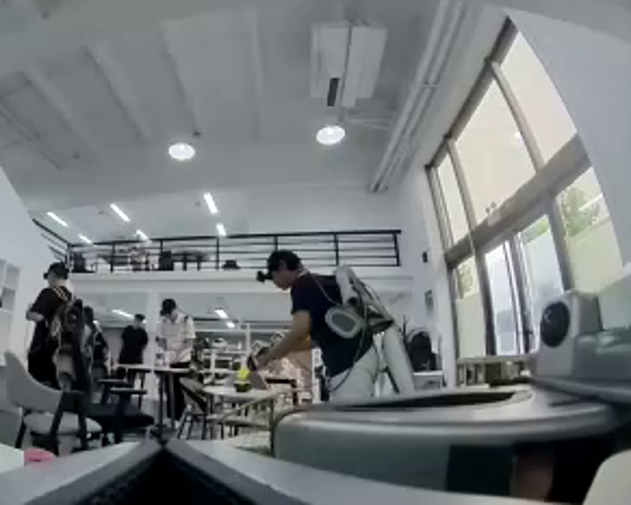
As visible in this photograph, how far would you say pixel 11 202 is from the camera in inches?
119.45

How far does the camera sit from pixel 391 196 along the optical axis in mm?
7881

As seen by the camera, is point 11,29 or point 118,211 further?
point 118,211

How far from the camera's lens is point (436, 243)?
6224mm

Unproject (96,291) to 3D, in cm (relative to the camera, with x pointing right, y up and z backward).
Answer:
(-462.1, -82.7, -593.6)

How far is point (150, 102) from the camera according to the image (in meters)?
6.013

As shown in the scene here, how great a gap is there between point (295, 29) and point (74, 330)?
5.489 meters

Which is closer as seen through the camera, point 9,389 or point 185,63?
point 9,389

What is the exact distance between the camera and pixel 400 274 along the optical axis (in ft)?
23.221

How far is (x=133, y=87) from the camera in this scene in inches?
218.48

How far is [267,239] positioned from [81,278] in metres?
4.299

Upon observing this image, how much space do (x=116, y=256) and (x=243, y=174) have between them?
3525mm

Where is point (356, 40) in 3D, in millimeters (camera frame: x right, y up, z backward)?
(788, 2962, -4589)

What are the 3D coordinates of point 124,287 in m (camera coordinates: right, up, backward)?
(-3.922, -0.717, -6.053)

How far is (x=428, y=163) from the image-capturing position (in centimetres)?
662.5

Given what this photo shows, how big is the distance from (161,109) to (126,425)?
6586 millimetres

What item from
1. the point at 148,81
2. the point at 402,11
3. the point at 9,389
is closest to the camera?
the point at 9,389

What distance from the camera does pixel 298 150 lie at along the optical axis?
746.7 centimetres

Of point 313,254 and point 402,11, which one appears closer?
point 402,11

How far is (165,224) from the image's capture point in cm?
720.7

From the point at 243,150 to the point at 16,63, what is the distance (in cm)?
624.8

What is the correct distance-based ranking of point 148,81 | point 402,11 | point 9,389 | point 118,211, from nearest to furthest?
point 9,389
point 402,11
point 148,81
point 118,211

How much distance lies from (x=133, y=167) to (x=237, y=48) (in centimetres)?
364.3
